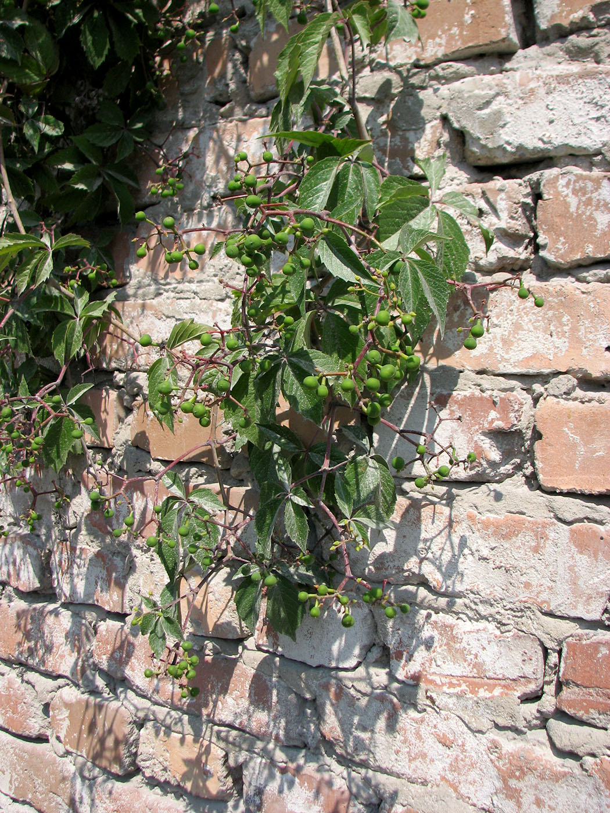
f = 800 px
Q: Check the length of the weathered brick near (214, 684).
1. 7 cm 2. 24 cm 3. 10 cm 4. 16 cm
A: 2. 24 cm
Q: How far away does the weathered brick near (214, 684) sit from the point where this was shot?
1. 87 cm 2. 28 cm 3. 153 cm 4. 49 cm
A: 1. 87 cm
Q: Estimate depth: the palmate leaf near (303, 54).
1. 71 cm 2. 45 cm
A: 1. 71 cm
